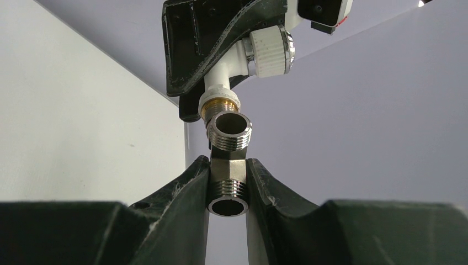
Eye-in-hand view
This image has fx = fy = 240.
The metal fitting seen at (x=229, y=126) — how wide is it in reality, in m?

0.018m.

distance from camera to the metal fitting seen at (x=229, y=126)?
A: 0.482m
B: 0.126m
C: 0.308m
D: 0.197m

B

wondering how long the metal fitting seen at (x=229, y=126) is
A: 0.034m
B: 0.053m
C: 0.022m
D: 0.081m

B

